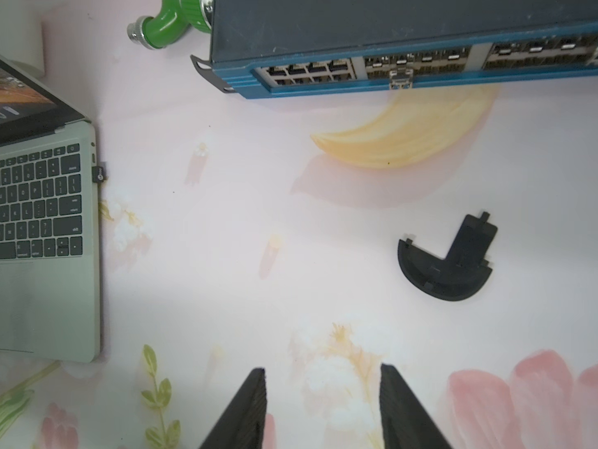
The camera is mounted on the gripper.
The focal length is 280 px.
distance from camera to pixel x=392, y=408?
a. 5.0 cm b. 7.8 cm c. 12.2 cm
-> b
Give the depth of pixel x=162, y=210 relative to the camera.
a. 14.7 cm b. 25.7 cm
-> b
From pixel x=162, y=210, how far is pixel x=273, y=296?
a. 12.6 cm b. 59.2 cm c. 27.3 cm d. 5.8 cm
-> a
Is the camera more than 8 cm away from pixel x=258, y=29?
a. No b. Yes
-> b
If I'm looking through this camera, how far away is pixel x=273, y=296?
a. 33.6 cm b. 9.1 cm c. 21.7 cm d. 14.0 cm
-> c
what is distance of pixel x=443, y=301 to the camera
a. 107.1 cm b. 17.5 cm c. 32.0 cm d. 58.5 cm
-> b
